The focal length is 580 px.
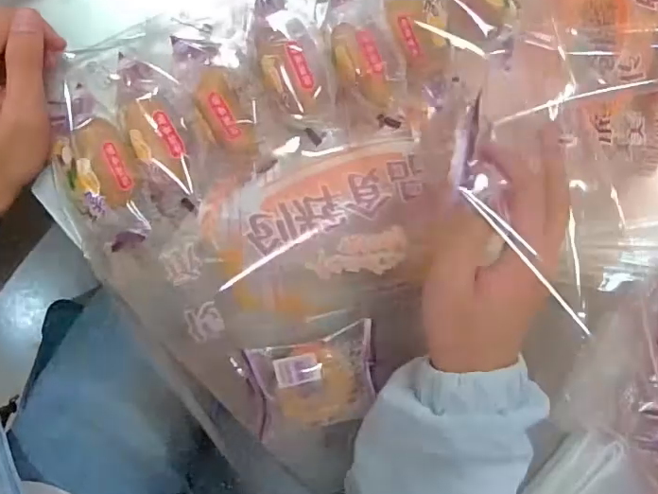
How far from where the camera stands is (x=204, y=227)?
0.359 metres

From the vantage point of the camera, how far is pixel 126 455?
1.367 ft

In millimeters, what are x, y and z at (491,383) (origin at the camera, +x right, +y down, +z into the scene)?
(93, 78, 316)

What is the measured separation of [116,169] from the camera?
0.952 feet

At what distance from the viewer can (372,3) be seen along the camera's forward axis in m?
0.341

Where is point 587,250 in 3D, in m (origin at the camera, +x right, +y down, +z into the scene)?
(0.210, 0.005, 0.441)

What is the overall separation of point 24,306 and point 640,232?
1108mm

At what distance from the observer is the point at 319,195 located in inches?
14.89

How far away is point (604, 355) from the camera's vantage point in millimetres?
462

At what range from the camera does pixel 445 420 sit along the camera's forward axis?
312 mm

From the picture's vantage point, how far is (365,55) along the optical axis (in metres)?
0.311

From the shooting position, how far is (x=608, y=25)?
407mm

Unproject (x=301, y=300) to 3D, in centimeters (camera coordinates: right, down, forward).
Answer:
(-1.8, 3.5, 38.2)
